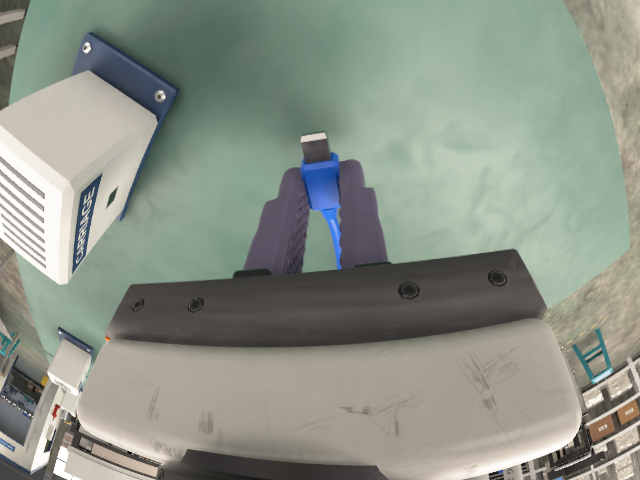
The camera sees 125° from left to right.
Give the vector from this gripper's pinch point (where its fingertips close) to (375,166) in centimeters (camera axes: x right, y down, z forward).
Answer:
(3.3, -1.6, 3.2)

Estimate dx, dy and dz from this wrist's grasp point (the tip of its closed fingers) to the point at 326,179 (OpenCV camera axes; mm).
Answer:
(1, 3, -15)

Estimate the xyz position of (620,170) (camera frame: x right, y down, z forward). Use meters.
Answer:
(0.267, -0.062, 0.157)

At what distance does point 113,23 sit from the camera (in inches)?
4.50

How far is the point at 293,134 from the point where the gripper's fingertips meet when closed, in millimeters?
43

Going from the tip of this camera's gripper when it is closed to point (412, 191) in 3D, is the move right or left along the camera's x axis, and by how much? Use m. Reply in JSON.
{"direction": "right", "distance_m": 0.061}

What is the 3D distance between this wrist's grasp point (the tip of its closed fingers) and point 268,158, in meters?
0.051

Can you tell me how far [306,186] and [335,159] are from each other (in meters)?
0.019

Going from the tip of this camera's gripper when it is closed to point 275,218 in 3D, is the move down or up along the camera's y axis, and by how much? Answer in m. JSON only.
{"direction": "down", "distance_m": 0.023}

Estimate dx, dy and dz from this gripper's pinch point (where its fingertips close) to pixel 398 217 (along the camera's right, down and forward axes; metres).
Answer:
(0.054, 0.015, 0.057)

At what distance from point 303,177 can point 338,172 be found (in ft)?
0.054

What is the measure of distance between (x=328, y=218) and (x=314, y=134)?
0.151 feet

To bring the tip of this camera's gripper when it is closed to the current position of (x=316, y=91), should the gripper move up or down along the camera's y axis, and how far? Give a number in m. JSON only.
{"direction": "up", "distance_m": 0.053}

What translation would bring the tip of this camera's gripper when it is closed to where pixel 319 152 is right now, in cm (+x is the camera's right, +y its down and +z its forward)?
(-0.3, -0.9, -2.1)

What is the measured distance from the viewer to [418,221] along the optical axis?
0.682 feet

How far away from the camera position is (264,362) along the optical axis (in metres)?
0.052

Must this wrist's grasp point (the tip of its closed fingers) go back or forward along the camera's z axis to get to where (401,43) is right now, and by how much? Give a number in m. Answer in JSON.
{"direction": "back", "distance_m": 0.020}

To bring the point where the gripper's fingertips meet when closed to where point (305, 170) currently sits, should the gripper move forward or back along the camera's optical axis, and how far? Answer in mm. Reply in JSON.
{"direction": "back", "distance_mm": 18}

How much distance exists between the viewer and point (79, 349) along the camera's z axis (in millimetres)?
411

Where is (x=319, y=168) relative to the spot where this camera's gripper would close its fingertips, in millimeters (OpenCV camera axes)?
(-3, -2, -19)
